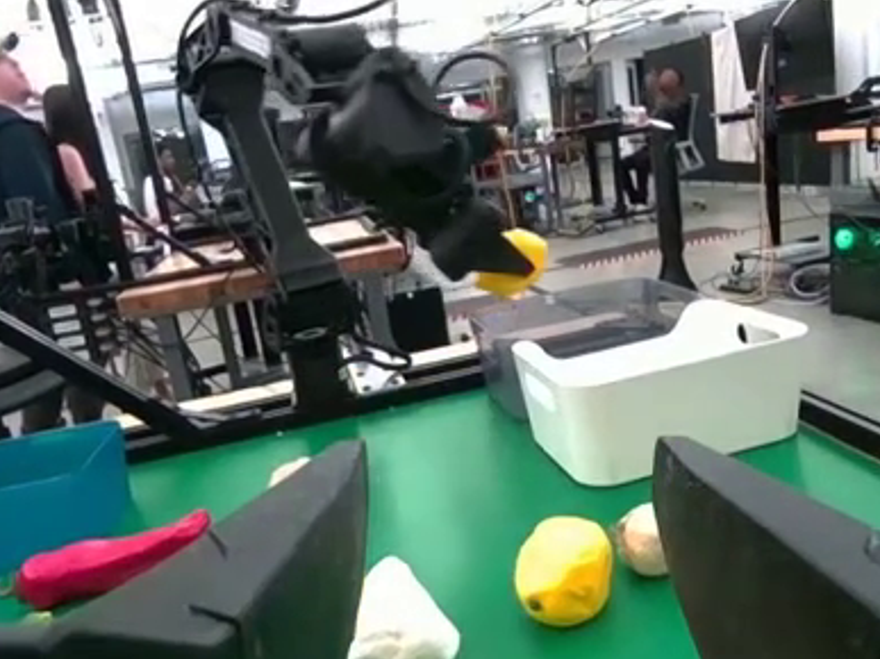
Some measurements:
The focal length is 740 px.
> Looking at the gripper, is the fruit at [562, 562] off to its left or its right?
Right.
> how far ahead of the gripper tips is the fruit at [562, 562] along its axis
22.5 cm.
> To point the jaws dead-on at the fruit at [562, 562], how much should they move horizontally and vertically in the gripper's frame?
Right 5.7 cm, down 18.3 cm.
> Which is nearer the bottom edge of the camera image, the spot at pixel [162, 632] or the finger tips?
The spot at pixel [162, 632].
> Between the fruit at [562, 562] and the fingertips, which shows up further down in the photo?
The fruit at [562, 562].
